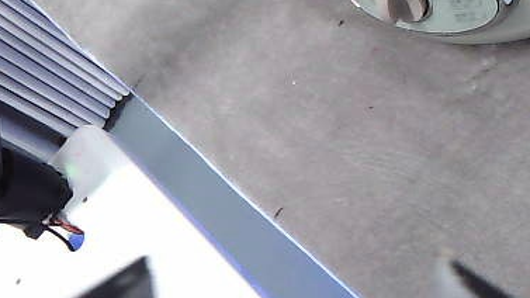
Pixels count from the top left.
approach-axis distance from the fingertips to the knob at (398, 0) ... 0.259 metres
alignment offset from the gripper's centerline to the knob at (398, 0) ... 0.061 metres to the right; 0.020 metres up
